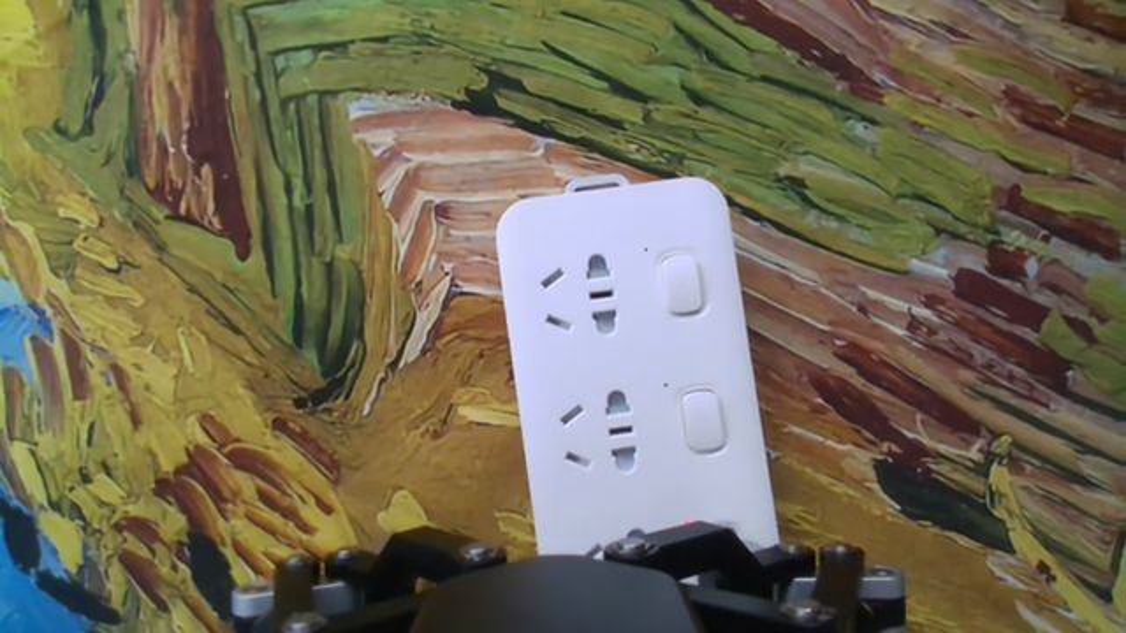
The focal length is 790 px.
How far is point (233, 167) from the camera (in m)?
0.261
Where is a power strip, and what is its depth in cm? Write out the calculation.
Location: (620, 275)
Opposite edges: (515, 384), (749, 352)
Apparent size = √((749 − 515)² + (384 − 352)²) = 236 px
Actual size ≈ 7.1 cm
Depth = focal length × actual size ÷ apparent size = 790 × 7.1 ÷ 236 = 23.8 cm
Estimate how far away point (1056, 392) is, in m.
0.275
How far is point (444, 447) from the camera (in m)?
0.261
